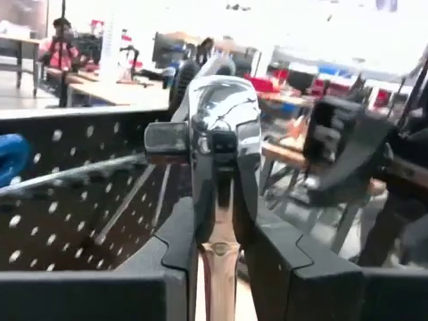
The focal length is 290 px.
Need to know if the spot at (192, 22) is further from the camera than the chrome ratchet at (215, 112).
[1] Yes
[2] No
1
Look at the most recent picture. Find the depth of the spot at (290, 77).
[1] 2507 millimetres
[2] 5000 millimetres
2
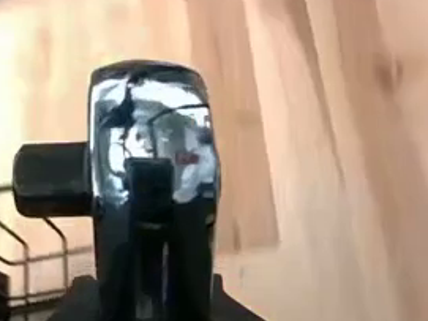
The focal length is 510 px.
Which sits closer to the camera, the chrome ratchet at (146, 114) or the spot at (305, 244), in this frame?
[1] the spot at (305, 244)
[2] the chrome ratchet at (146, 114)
2
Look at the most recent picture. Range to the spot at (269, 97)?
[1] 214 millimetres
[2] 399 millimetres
2
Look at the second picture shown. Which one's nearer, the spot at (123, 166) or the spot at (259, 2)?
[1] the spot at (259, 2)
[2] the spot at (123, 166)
2
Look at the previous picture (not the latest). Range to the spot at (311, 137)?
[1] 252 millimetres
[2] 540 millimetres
1
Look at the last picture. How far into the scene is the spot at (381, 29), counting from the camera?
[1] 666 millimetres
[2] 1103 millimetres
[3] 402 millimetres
3
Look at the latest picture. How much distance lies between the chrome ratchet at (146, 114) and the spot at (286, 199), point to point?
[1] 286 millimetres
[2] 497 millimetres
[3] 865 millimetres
1
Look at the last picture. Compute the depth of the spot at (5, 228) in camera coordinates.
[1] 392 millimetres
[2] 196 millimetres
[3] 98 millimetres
1
